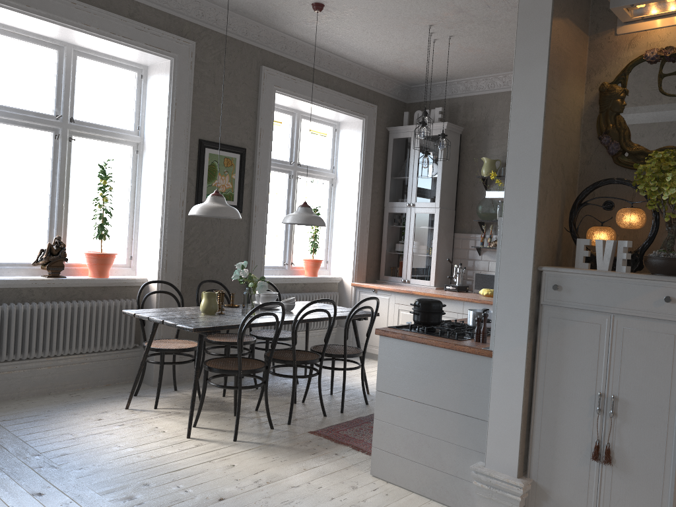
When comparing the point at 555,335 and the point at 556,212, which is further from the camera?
the point at 556,212

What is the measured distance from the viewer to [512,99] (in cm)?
281

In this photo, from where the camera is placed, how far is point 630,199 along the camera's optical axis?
114 inches

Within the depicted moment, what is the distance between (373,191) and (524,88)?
436 cm

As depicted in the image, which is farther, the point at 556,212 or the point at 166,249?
the point at 166,249

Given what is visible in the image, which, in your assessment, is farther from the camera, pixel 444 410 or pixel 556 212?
pixel 444 410

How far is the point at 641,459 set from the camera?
2.44m

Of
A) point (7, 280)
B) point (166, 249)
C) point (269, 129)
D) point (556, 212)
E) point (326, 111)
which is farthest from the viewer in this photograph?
point (326, 111)

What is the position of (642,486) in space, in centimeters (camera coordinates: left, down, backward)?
(-117, 97, -244)

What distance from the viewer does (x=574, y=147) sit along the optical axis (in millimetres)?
3004

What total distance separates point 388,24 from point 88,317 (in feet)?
11.7

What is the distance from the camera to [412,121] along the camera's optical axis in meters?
7.43

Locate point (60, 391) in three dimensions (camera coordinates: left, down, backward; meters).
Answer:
(2.38, 1.09, -4.60)

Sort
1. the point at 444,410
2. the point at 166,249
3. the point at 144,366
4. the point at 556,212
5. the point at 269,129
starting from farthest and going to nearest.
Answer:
the point at 269,129 > the point at 166,249 > the point at 144,366 > the point at 444,410 > the point at 556,212

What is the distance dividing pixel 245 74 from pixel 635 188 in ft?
12.9

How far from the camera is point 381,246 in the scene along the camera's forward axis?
7.28 meters

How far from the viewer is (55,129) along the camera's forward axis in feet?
15.2

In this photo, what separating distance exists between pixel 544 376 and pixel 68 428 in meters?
3.04

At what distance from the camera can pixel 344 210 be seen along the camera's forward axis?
6998 mm

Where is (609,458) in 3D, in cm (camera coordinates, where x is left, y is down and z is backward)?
(-106, 88, -251)

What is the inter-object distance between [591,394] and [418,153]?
4655mm

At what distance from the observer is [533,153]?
2.74 metres

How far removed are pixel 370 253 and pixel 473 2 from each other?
3.27m
